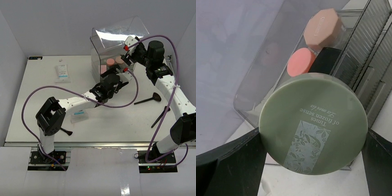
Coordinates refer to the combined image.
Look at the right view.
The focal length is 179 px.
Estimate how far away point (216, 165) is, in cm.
7.4
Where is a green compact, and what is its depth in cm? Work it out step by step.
Pixel: (313, 124)
Edge pixels: (275, 89), (352, 161)
Apparent size = √((352 - 275)² + (161 - 89)²) = 105 px
True size ≈ 7.5 cm
Distance = focal length × true size / apparent size = 179 × 7.5 / 105 = 12.8 cm
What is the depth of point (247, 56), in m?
0.45
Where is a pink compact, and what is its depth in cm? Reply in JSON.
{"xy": [300, 62], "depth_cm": 29.7}
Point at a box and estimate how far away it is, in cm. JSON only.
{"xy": [385, 54], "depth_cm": 26.1}
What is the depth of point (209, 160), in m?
0.08
